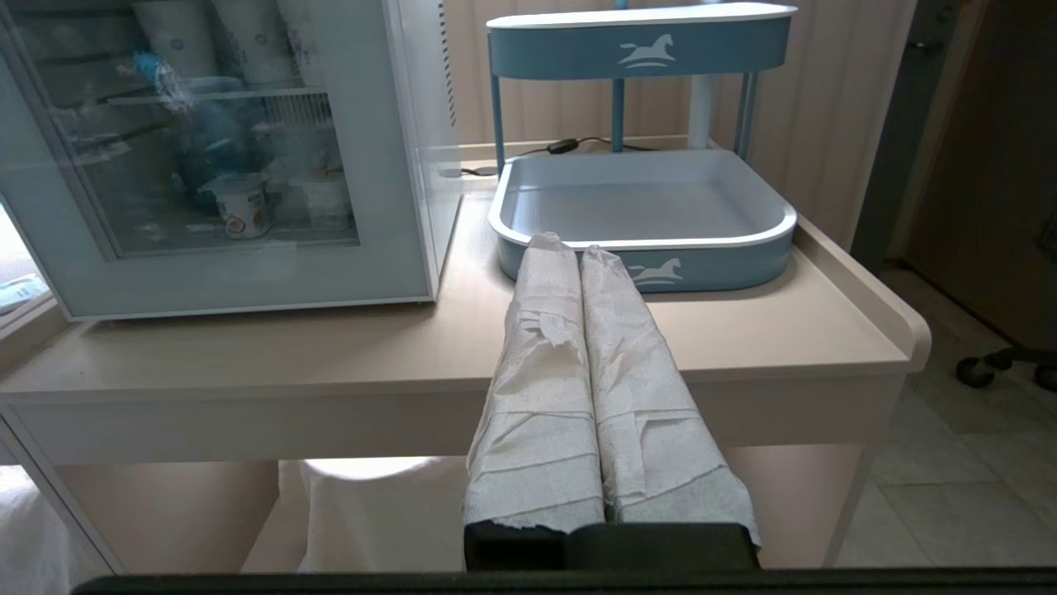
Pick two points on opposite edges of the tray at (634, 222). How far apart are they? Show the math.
Actual span: about 32.9 cm
Edge pixels: (492, 227), (796, 217)
Apparent span = sqrt((796 - 492)^2 + (227 - 217)^2) = 304 px
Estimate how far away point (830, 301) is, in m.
0.534
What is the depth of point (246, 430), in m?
0.495
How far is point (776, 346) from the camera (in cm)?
47.7
